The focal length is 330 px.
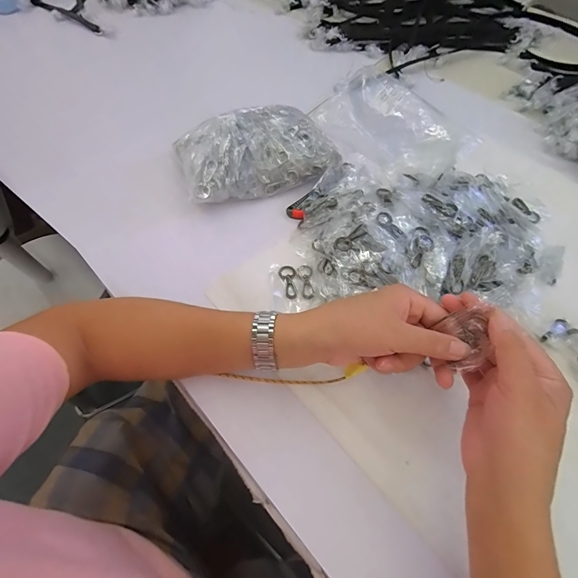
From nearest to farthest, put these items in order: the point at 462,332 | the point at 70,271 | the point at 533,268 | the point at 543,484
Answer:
the point at 543,484, the point at 462,332, the point at 533,268, the point at 70,271

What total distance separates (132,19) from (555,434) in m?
1.183

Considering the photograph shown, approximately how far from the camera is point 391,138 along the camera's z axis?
555 mm

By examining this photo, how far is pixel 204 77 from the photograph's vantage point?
3.284ft

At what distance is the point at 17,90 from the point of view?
96.5 centimetres

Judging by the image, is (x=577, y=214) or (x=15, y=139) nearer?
(x=577, y=214)

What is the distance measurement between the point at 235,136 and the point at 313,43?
493mm

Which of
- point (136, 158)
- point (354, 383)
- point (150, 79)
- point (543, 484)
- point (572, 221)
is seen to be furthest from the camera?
point (136, 158)

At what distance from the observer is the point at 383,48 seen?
76.3 cm

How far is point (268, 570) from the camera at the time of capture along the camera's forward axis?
0.449 m

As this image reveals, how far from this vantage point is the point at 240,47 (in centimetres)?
98.5

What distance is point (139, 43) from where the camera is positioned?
0.882m

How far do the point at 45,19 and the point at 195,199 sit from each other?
84.7 centimetres

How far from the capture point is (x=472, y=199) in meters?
0.474

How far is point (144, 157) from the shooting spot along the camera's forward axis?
1163mm

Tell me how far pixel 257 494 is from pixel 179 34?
1109 mm

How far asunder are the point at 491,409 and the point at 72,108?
4.353ft

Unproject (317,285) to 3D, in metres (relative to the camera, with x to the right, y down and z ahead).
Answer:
(0.038, -0.004, 0.427)

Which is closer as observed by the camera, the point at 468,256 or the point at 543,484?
the point at 543,484

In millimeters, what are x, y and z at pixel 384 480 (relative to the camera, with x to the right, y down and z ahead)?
(97, 196, 336)

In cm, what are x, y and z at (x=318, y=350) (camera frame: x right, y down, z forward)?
(2.8, 5.8, 30.9)

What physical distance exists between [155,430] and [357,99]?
64.6 cm

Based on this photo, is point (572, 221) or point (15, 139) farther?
point (15, 139)
